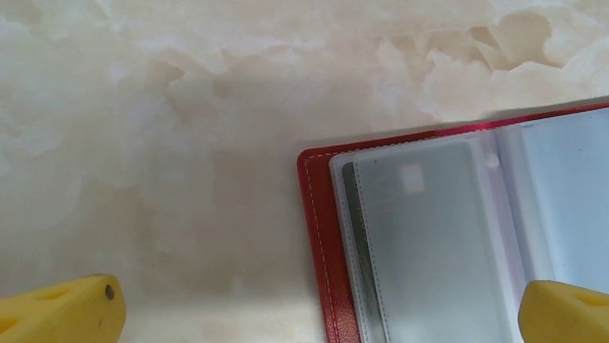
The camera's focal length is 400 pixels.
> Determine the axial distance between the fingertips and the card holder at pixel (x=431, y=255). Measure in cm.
4.9cm
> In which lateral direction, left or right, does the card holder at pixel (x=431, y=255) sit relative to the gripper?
right
